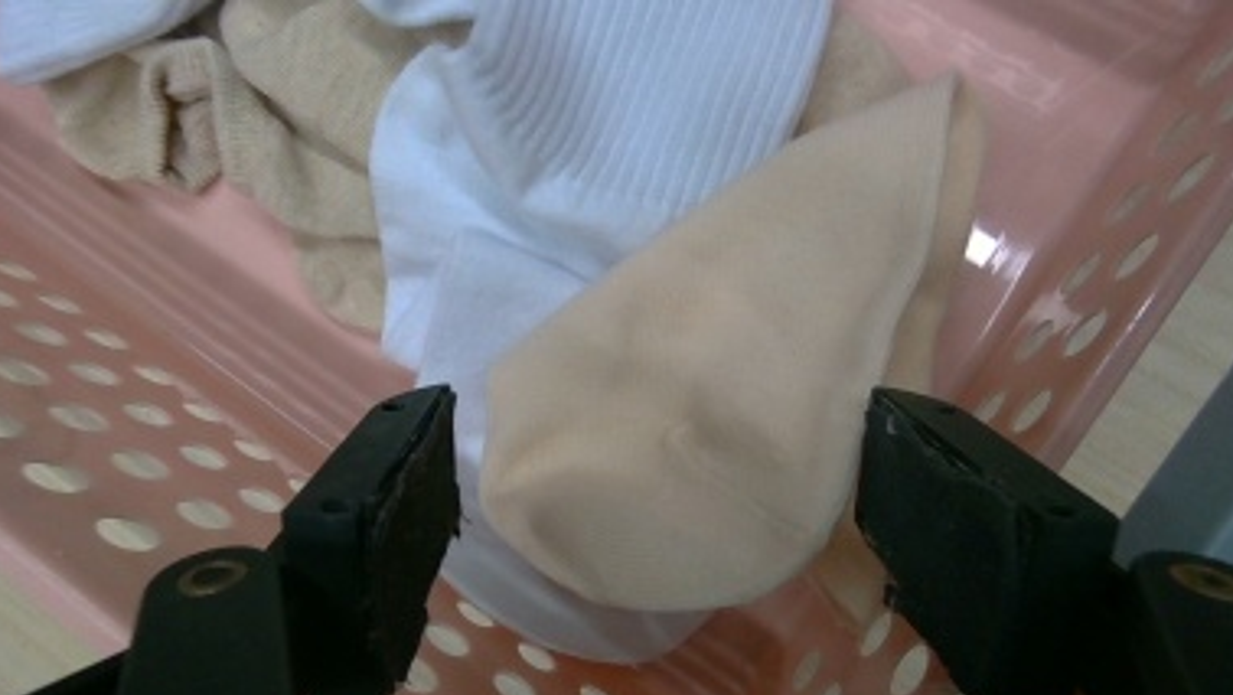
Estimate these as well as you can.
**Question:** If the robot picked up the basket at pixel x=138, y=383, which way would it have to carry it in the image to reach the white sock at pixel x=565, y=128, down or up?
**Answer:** up

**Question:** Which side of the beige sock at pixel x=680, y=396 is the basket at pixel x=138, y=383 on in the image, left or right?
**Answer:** left

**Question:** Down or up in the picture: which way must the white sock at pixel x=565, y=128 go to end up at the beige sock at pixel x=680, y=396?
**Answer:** down

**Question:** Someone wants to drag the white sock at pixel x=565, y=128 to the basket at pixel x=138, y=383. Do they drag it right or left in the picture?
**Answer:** left

